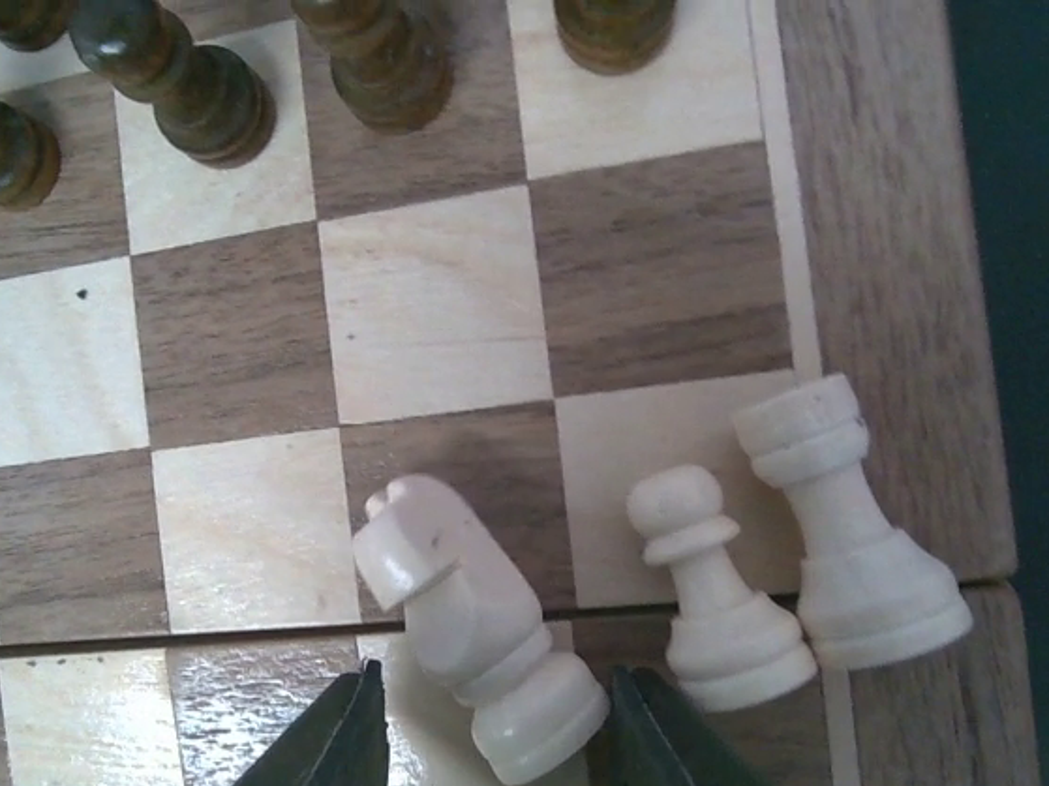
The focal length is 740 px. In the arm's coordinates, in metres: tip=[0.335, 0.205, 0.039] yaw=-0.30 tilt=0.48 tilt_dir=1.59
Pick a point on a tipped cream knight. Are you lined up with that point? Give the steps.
Tipped cream knight: at (473, 629)
Going straight down, the gripper lands at: (496, 707)
Error right in the picture ~ -0.002 m
Error up in the picture ~ 0.013 m
Picture right, in the arm's axes = (cos(yaw), sin(yaw)) = (cos(-0.30), sin(-0.30)) = (0.955, -0.296)
Picture up, in the arm's axes = (-sin(yaw), cos(yaw)) = (0.296, 0.955)
Move = error right * picture right + error up * picture up = -0.002 * (0.955, -0.296) + 0.013 * (0.296, 0.955) = (0.002, 0.013) m
Goal = tip + move = (0.335, 0.205) + (0.002, 0.013) = (0.337, 0.218) m
Length of the move = sqrt(0.002**2 + 0.013**2) = 0.013 m
Lined up (within 0.02 m)? 0.013 < 0.02, so yes
